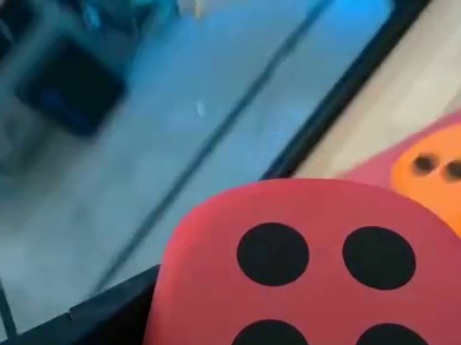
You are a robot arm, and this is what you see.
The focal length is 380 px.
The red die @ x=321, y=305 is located 2.6 centimeters from the end effector's fingertips.
